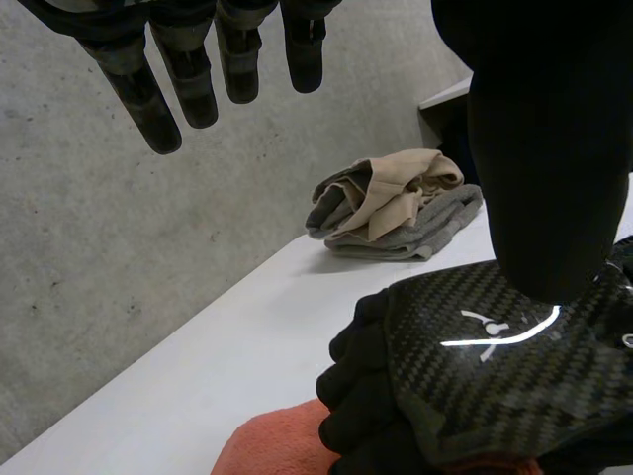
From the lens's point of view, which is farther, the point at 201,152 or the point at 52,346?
the point at 201,152

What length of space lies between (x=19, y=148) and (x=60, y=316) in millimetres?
242

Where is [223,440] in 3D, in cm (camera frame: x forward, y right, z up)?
(35.5, -8.7, -18.4)

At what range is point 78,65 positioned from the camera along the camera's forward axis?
61.0cm

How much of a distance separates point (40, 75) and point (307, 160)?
1.965 ft

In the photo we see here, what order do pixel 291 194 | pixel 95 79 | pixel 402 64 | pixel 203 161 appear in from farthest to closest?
pixel 402 64
pixel 291 194
pixel 203 161
pixel 95 79

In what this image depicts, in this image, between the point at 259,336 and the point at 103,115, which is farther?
the point at 103,115

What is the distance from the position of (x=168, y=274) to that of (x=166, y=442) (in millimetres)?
353

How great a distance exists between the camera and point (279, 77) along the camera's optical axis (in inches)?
38.60

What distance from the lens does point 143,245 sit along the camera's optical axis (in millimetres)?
659

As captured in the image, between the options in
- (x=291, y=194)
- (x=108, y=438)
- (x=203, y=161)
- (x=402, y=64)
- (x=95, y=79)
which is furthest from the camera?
(x=402, y=64)

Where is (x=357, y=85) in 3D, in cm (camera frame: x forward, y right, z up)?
(128.1, 13.2, 51.4)

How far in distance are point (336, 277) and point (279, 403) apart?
0.865 feet

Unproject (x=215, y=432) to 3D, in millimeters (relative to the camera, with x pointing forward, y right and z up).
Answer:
(371, -98, -185)

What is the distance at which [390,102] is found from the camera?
4.751ft

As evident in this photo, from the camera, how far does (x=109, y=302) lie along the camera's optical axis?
0.605m

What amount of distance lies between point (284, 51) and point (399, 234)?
692 mm

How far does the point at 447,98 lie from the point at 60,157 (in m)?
1.455

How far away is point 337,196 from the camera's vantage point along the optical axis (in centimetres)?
60.3

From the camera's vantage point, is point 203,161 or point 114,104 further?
point 203,161

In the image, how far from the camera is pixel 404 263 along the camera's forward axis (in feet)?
1.844

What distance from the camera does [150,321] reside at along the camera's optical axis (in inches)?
25.70

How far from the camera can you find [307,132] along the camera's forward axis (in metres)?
1.041
